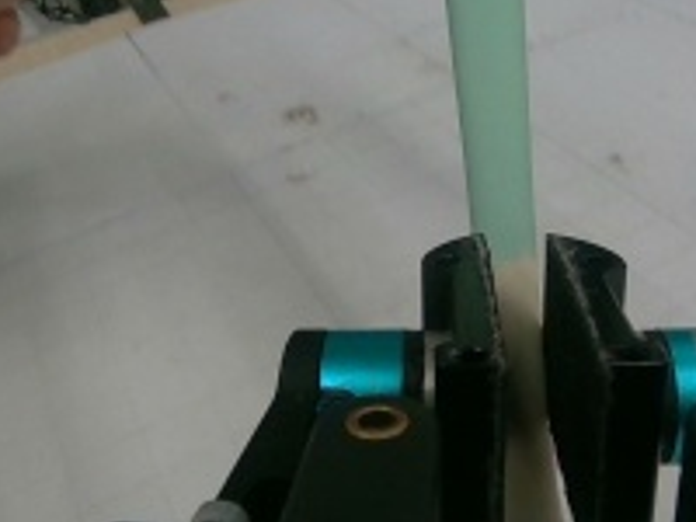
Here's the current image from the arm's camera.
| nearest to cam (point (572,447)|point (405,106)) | Point (572,447) |
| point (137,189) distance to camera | 35.8 centimetres |
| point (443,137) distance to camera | 34.3 centimetres |
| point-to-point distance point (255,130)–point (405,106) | 7.4 centimetres |
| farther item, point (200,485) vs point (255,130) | Point (255,130) |
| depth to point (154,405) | 25.3 centimetres |
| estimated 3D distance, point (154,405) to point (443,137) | 17.3 centimetres |
